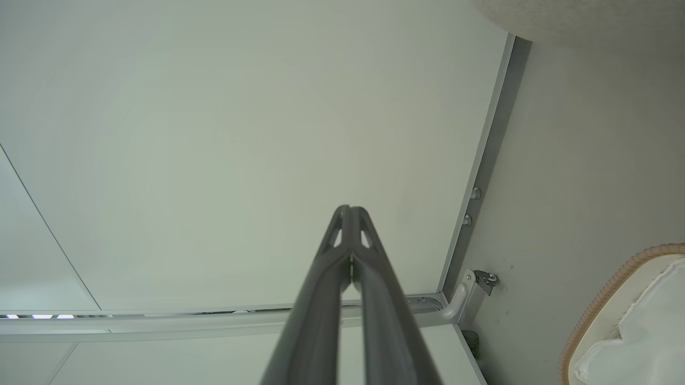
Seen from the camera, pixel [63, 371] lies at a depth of 65.1 centimeters.
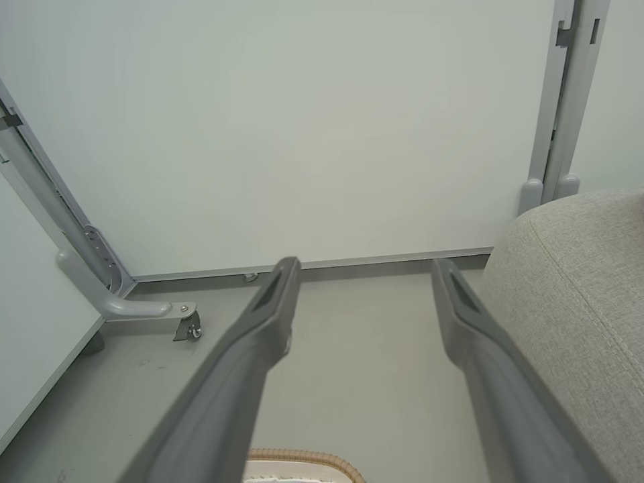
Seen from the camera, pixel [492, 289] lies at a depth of 38.6 centimeters.
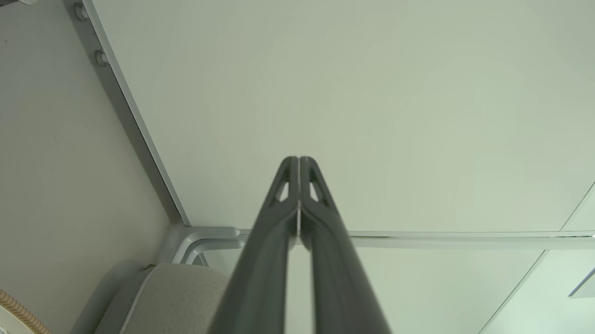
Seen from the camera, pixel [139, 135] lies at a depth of 76.7 centimeters.
